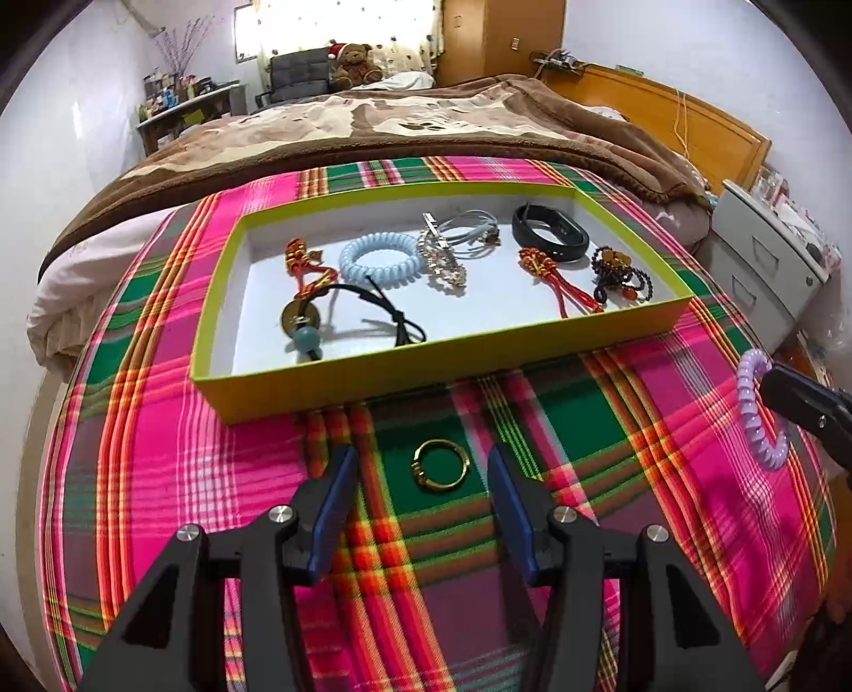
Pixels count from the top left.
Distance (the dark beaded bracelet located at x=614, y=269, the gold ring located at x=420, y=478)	0.177 meters.
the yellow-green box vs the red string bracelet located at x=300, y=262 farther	The red string bracelet.
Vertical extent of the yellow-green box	0.030 meters.
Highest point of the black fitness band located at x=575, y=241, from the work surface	0.018 meters.
